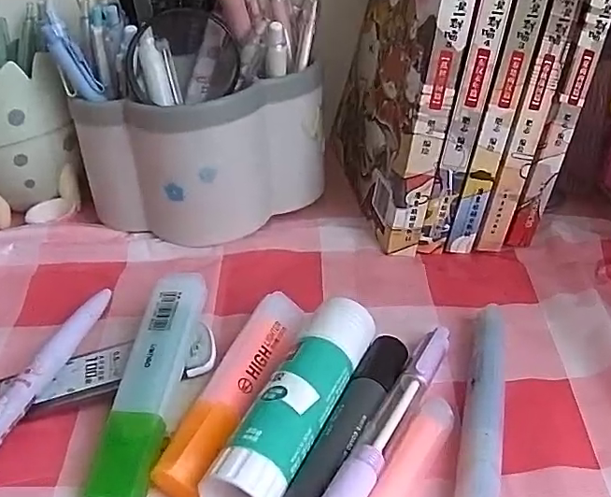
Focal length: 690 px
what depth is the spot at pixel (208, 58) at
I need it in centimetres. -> Roughly 37.3cm.
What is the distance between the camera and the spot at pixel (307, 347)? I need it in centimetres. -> Roughly 28.5cm.
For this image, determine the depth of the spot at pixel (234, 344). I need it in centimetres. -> Roughly 30.6cm.
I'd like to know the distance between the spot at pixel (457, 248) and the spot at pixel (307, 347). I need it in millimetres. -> Roughly 141mm.
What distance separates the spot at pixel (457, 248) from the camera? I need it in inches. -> Roughly 15.4in.
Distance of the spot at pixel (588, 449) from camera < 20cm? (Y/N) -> N.
